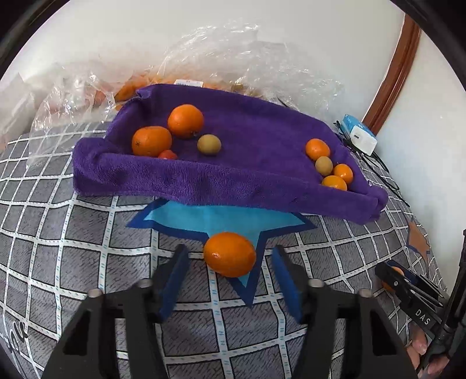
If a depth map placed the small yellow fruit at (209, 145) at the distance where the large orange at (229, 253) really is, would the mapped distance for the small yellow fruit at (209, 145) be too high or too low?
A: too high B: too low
B
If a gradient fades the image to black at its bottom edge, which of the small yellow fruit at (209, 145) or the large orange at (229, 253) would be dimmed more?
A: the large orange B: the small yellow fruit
A
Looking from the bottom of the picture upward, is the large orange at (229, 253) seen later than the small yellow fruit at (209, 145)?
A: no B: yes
A
